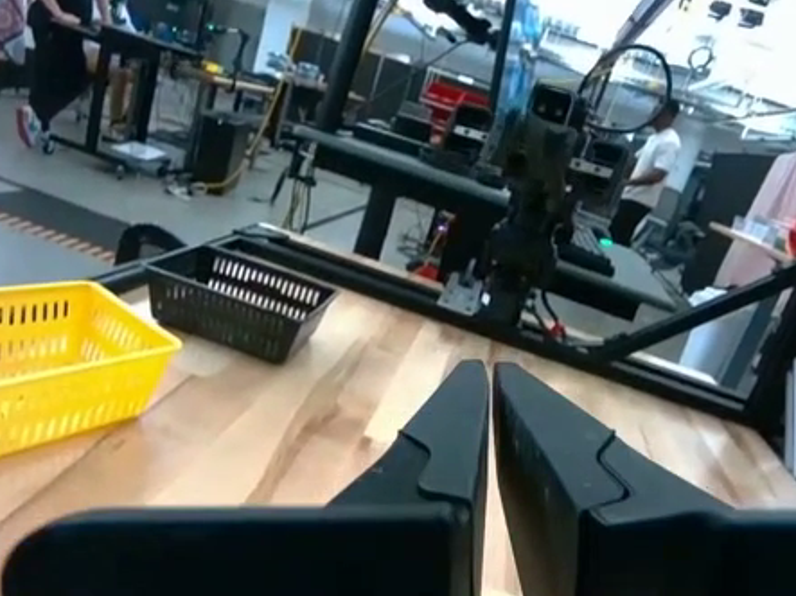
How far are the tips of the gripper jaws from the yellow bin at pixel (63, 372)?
30.2 cm
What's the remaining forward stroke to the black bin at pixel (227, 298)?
36.6 cm
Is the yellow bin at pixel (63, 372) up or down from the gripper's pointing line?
Down
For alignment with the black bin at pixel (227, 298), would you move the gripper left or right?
Left
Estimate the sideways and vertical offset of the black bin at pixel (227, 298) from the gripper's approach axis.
Left: 19.2 cm, down: 12.5 cm
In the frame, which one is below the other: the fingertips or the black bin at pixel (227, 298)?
The fingertips
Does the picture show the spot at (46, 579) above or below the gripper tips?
Below
